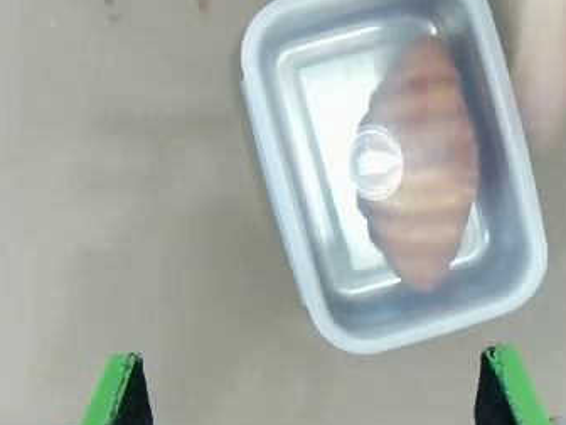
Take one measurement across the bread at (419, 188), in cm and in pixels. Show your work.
Actual span: about 14.3 cm
Opposite edges: (417, 289), (422, 41)
Span in pixels = sqrt((422 - 417)^2 + (289 - 41)^2) = 248 px
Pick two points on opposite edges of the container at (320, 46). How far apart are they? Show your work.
Actual span: about 14.7 cm
Opposite edges: (267, 189), (521, 126)
Span in pixels = sqrt((521 - 267)^2 + (189 - 126)^2) = 262 px
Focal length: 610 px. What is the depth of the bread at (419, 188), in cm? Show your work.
Distance from the camera = focal length * actual span / span in pixels = 610 * 14.3 / 248 = 35.2 cm
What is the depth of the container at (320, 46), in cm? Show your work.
Distance from the camera = focal length * actual span / span in pixels = 610 * 14.7 / 262 = 34.2 cm
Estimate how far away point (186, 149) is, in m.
0.36
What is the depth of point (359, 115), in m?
0.36
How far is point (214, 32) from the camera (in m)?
0.35
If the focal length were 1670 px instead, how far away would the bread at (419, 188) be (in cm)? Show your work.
Distance from the camera = focal length * actual span / span in pixels = 1670 * 14.3 / 248 = 96.3 cm
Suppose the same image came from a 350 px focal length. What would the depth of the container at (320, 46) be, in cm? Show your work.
Distance from the camera = focal length * actual span / span in pixels = 350 * 14.7 / 262 = 19.6 cm
